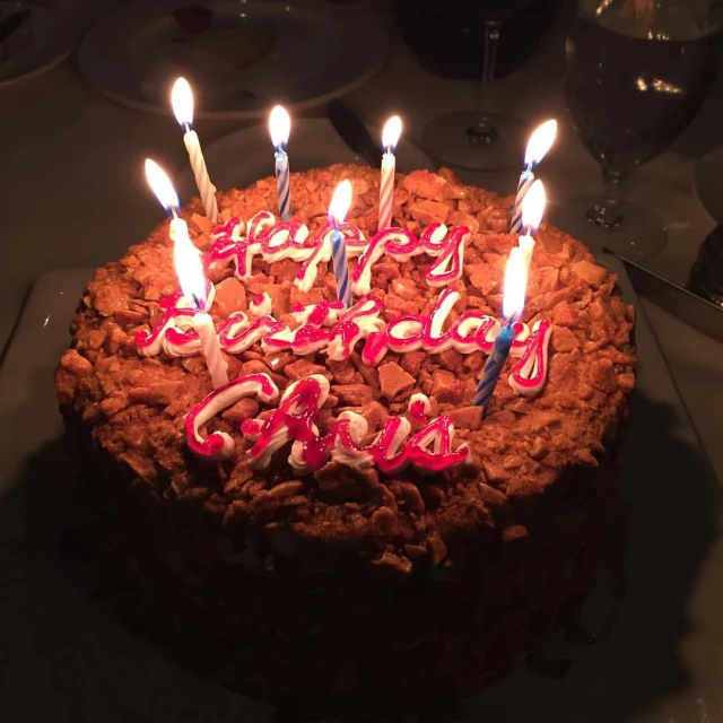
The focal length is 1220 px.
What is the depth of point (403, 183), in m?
0.573
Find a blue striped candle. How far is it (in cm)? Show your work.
Position in the image: (507, 329)
Opposite edges: (482, 408), (521, 250)
Apparent size = √((521 − 482)² + (408 − 250)²) = 163 px
True size ≈ 6.0 cm
Depth = focal length × true size / apparent size = 1220 × 6.0 / 163 = 44.9 cm
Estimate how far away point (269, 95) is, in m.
0.807
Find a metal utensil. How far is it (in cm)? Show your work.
Position in the image: (354, 132)
Opposite edges: (331, 101), (380, 165)
Apparent size = √((380 − 331)² + (165 − 101)²) = 81 px
True size ≈ 5.0 cm
Depth = focal length × true size / apparent size = 1220 × 5.0 / 81 = 75.3 cm
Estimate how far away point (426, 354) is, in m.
0.489
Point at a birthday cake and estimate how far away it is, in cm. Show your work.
Position in the image: (354, 441)
Opposite edges: (64, 418), (611, 454)
Apparent size = √((611 − 64)² + (454 − 418)²) = 548 px
True size ≈ 21.4 cm
Depth = focal length × true size / apparent size = 1220 × 21.4 / 548 = 47.6 cm
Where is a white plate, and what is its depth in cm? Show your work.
Position in the image: (303, 155)
Opposite edges: (183, 166), (414, 144)
Apparent size = √((414 − 183)² + (166 − 144)²) = 232 px
True size ≈ 14.2 cm
Depth = focal length × true size / apparent size = 1220 × 14.2 / 232 = 74.7 cm
